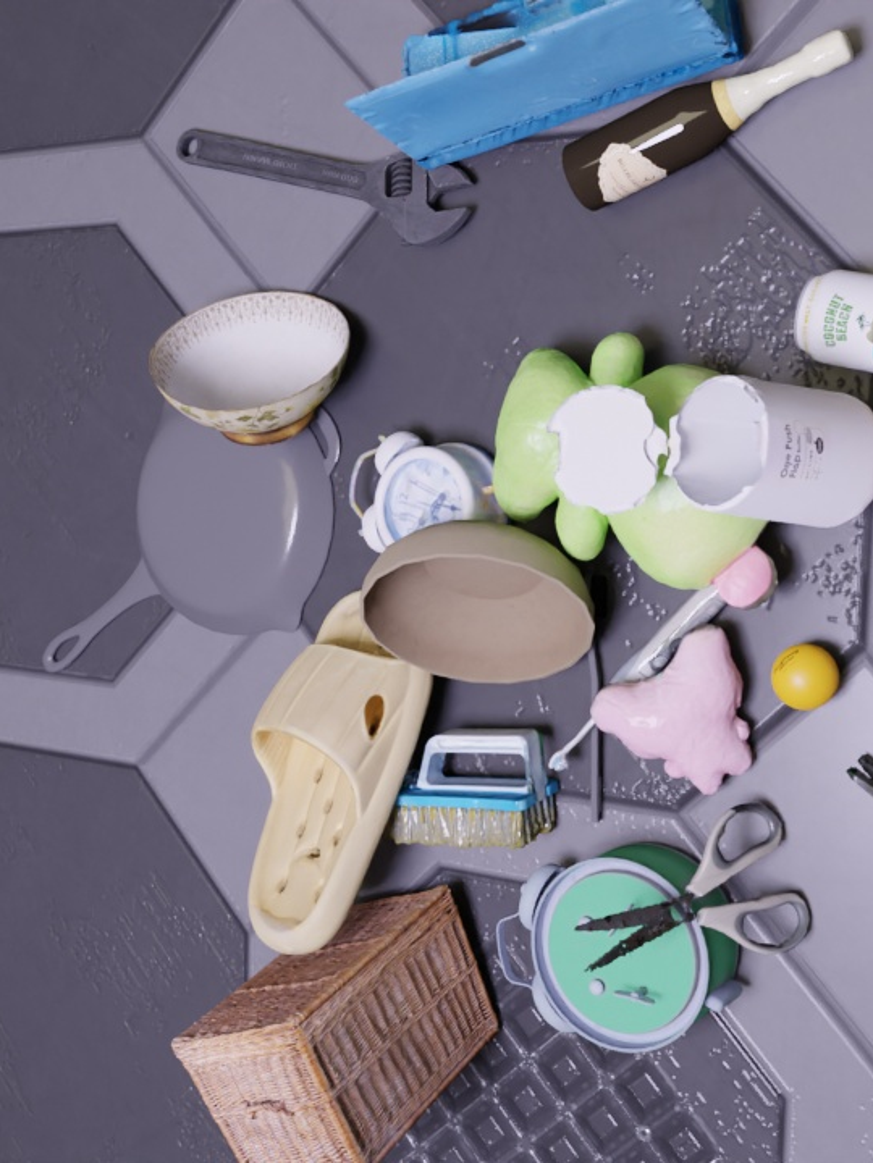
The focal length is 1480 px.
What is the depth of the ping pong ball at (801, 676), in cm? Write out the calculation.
Opposite edges: (770, 676), (841, 676)
Actual size parallel to the image plane ~ 4.3 cm
Size in pixels = 841 - 770 = 71 px
Distance = focal length * actual size / size in pixels = 1480 * 4.3 / 71 = 89.6 cm
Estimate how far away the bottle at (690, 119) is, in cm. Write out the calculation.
Opposite edges: (569, 184), (853, 40)
Actual size parallel to the image plane ~ 19.4 cm
Size in pixels = sqrt((853 - 569)**2 + (184 - 40)**2) = 318 px
Distance = focal length * actual size / size in pixels = 1480 * 19.4 / 318 = 90.3 cm
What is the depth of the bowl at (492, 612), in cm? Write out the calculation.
Opposite edges: (362, 602), (591, 602)
Actual size parallel to the image plane ~ 14.8 cm
Size in pixels = 591 - 362 = 229 px
Distance = focal length * actual size / size in pixels = 1480 * 14.8 / 229 = 95.7 cm
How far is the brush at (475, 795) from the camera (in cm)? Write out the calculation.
Opposite edges: (399, 793), (557, 792)
Actual size parallel to the image plane ~ 10.8 cm
Size in pixels = sqrt((557 - 399)**2 + (793 - 792)**2) = 158 px
Distance = focal length * actual size / size in pixels = 1480 * 10.8 / 158 = 101.2 cm
